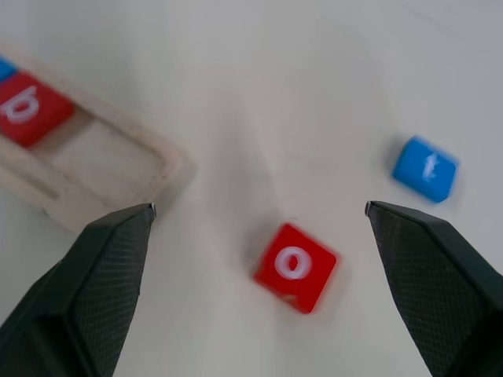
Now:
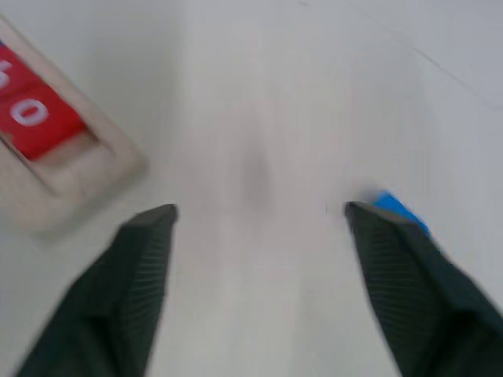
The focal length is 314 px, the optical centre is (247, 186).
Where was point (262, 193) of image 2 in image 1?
[296, 164]
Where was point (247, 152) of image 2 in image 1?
[274, 127]
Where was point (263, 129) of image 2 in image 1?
[285, 104]
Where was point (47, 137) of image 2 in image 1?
moved
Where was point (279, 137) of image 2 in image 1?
[301, 109]
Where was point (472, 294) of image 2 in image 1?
on the gripper
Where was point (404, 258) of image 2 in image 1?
on the gripper
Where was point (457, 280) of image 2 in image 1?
on the gripper
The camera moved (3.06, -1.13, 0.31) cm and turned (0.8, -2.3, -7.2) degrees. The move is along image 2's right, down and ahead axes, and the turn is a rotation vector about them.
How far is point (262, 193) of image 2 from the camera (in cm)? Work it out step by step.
Same point in image 1: (296, 164)
Lens distortion: small
With the camera's turn undone = (296, 164) rotated by (-0.8, 2.3, 7.2) degrees = (311, 175)
Shift in x = 311 − 262 = 49 px
Pixels from centre = 311 − 247 = 64 px
Depth = (focal length × move right − pixels from centre × move ahead) ÷ shift = (314 × 3.06 − 64 × 0.31) ÷ 49 = (960.84 − 19.84) ÷ 49 = 941 ÷ 49 = 19.2 cm
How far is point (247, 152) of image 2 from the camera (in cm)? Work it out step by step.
Same point in image 1: (274, 127)
Lens distortion: small
With the camera's turn undone = (274, 127) rotated by (-0.8, 2.3, 7.2) degrees = (294, 136)
Shift in x = 294 − 247 = 47 px
Pixels from centre = 294 − 247 = 47 px
Depth = (focal length × move right − pixels from centre × move ahead) ÷ shift = (314 × 3.06 − 47 × 0.31) ÷ 47 = (960.84 − 14.57) ÷ 47 = 946.27 ÷ 47 = 20.1 cm
